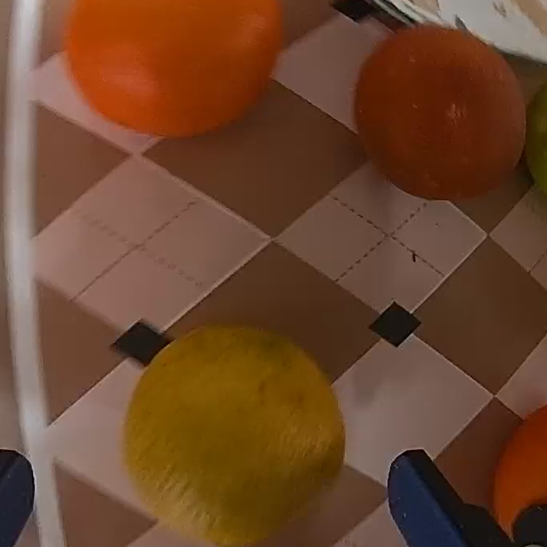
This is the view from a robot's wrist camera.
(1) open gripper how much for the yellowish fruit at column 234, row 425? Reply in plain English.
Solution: 55mm, roughly.
